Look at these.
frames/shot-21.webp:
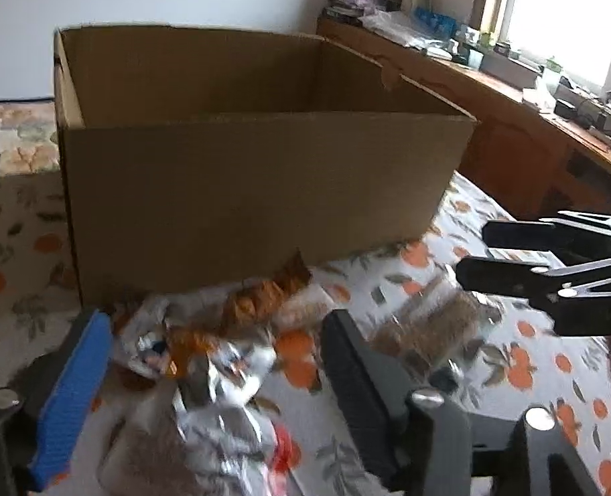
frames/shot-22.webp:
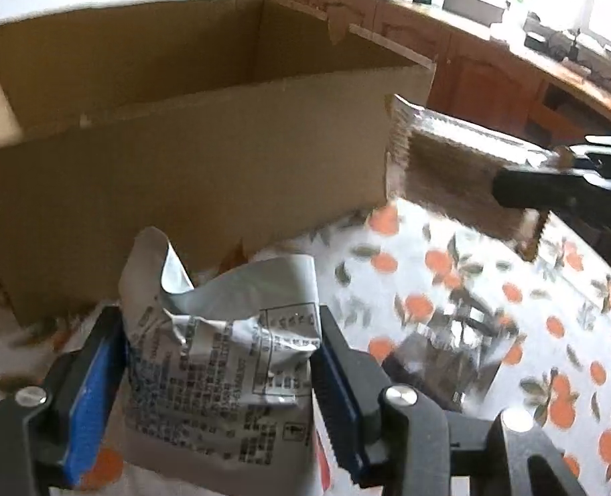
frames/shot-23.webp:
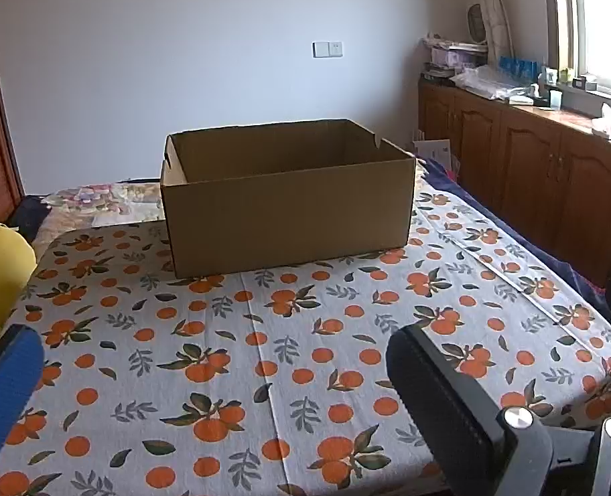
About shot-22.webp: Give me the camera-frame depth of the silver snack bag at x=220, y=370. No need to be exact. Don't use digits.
four inches
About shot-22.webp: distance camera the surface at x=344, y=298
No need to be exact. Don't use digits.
ten inches
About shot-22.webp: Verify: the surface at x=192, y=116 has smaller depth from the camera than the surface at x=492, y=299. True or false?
true
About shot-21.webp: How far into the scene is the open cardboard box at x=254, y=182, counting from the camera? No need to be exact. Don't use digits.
nine inches
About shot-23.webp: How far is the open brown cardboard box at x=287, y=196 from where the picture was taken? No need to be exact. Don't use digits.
eighteen inches
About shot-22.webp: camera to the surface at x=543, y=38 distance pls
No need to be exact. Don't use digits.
fifty inches
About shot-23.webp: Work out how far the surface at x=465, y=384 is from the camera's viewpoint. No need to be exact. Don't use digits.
three inches
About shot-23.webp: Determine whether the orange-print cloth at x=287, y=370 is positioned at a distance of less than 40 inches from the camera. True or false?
true
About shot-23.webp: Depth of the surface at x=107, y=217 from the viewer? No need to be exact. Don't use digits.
forty-six inches
